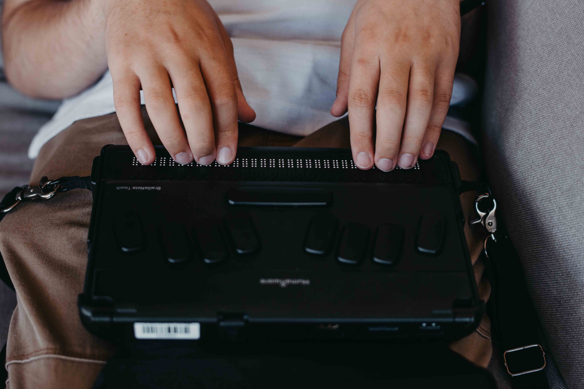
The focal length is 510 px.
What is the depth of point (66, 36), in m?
0.456
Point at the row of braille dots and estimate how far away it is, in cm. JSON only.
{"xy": [270, 161], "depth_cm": 36.2}
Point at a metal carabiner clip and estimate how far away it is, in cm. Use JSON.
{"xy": [486, 218], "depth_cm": 36.9}
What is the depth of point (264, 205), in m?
0.339
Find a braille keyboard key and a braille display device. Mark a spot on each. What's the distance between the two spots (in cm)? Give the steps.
Braille keyboard key: pixel (353, 244), depth ≈ 32.5 cm
Braille display device: pixel (277, 250), depth ≈ 32.2 cm
Difference in the image plane ≈ 4.9 cm
Depth difference = 32.5 - 32.2 = 0.3 cm
Straight-line distance = √(difference in the image plane² + depth difference²) = √(4.9² + 0.3²) = 4.9 cm
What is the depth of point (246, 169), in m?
0.357
